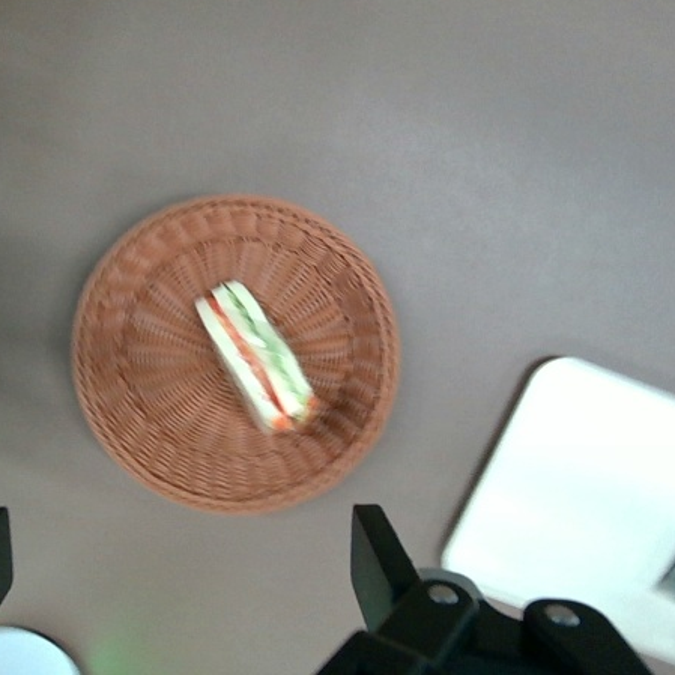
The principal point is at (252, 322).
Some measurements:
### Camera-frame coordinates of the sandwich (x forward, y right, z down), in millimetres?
(490, 3, 29)

